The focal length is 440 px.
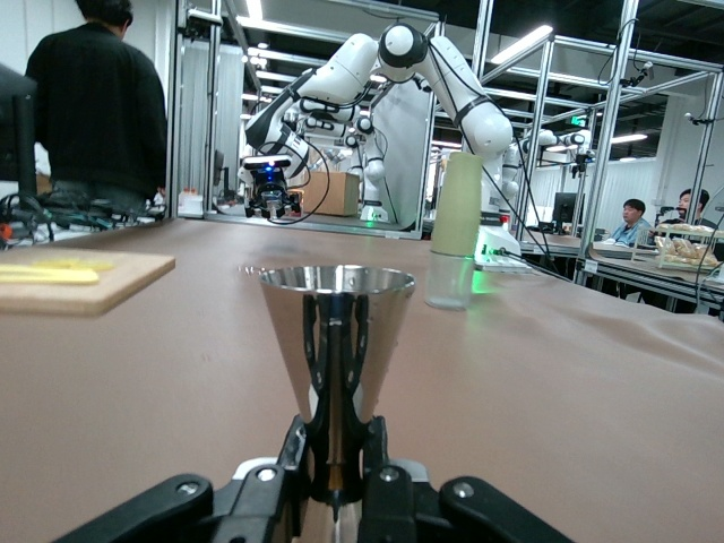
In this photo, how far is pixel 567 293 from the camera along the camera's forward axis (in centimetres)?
91.1

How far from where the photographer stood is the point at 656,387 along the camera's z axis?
422 mm

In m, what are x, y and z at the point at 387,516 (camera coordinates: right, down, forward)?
(0.005, 0.052, 0.095)

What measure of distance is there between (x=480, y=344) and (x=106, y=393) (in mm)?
376

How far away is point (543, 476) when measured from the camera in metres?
0.260

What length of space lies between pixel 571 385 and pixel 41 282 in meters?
0.590

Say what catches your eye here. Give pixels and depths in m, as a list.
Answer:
- jigger (335,339): 0.110 m

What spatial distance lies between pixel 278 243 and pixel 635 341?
94.7 cm

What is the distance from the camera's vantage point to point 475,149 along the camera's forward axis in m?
1.117

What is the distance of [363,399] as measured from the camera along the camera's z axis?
0.120 metres

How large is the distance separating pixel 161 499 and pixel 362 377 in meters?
0.057

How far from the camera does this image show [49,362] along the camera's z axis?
34.6 centimetres

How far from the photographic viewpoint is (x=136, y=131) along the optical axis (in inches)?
71.88

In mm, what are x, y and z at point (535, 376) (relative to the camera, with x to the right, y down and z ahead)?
(164, 97, 423)

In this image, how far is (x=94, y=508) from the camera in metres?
0.200

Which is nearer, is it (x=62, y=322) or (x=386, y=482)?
(x=386, y=482)

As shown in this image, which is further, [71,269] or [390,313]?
[71,269]
